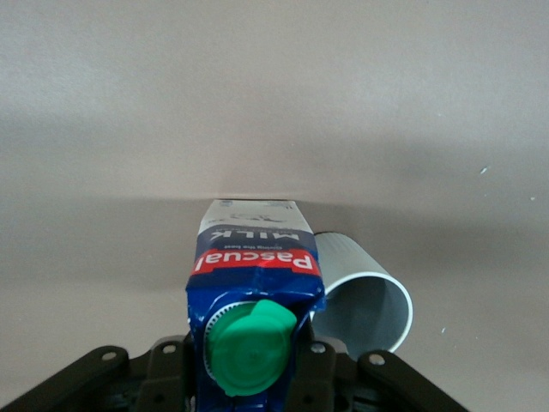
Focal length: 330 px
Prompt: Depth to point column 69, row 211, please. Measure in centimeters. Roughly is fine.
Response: Maybe 29 cm.

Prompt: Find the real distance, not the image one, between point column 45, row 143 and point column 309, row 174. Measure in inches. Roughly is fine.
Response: About 9 in apart.

